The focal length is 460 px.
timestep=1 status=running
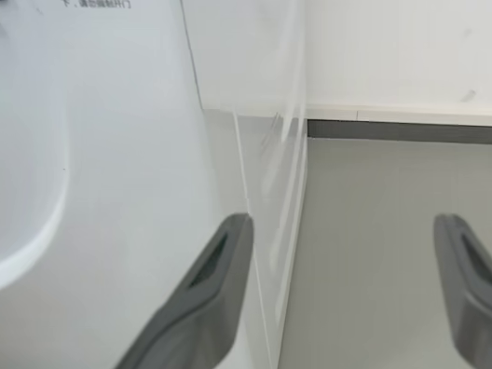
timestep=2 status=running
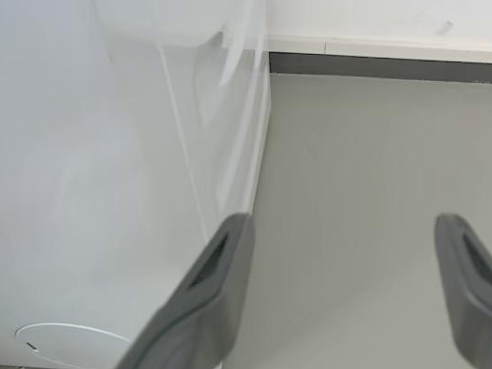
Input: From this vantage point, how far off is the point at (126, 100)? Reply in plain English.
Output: The estimated depth of the point at (126, 100) from the camera is 233 mm.
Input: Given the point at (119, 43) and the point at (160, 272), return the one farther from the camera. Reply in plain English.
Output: Seen from the camera, of the point at (119, 43) and the point at (160, 272) the further one is the point at (160, 272).
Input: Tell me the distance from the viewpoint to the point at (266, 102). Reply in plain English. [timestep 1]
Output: The distance from the camera to the point at (266, 102) is 422 mm.
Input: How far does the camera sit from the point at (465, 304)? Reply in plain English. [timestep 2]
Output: The estimated depth of the point at (465, 304) from the camera is 83 mm.
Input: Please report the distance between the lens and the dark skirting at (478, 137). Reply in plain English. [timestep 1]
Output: The camera's distance to the dark skirting at (478, 137) comes out to 870 mm.
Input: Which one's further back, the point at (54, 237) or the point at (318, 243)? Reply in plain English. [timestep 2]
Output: Of the point at (54, 237) and the point at (318, 243), the camera is farther from the point at (318, 243).
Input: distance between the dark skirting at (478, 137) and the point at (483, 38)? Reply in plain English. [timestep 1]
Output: The actual distance between the dark skirting at (478, 137) and the point at (483, 38) is close to 204 mm.
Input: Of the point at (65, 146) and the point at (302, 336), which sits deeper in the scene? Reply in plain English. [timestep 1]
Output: When the point at (65, 146) and the point at (302, 336) are compared by camera distance, the farther is the point at (302, 336).
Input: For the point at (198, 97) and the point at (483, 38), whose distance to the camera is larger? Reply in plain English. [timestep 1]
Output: Between the point at (198, 97) and the point at (483, 38), the greater distance from the camera belongs to the point at (483, 38).
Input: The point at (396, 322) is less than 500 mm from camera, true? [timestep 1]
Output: No.
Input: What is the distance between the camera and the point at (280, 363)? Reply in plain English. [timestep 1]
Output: The point at (280, 363) is at a depth of 583 mm.
